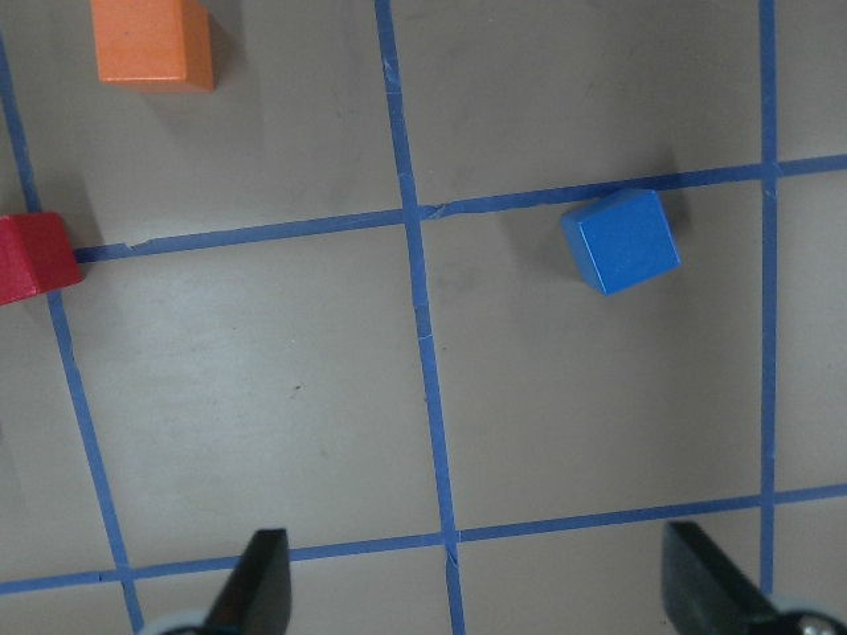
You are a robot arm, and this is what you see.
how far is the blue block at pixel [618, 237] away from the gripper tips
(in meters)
Distance is 0.249 meters.
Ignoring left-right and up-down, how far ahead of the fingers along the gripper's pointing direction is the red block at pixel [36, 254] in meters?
Around 0.218 meters to go.
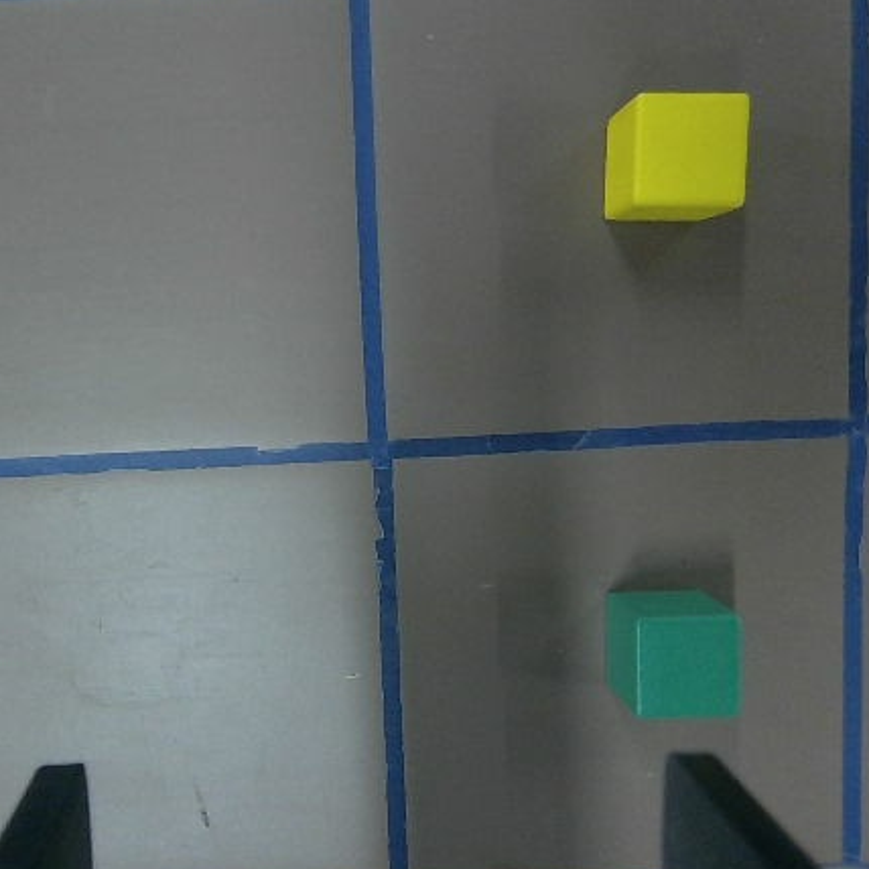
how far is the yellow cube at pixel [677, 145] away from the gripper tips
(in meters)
Distance is 0.357 meters.
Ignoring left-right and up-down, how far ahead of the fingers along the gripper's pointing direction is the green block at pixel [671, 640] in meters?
Around 0.273 meters to go.
